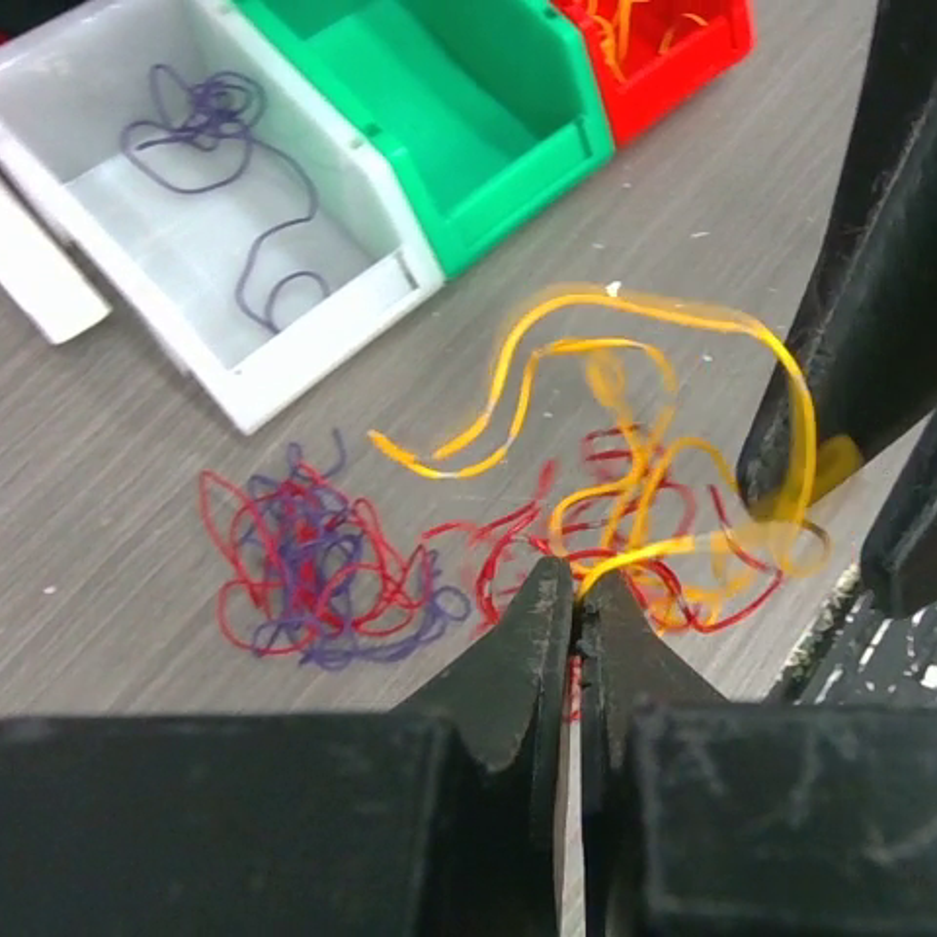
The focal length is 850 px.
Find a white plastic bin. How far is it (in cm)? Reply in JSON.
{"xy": [47, 98], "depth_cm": 37.2}
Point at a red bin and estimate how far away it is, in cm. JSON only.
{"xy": [662, 53], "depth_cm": 45.9}
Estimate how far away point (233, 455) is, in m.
0.400
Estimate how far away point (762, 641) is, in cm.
42.3
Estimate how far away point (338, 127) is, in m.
0.371
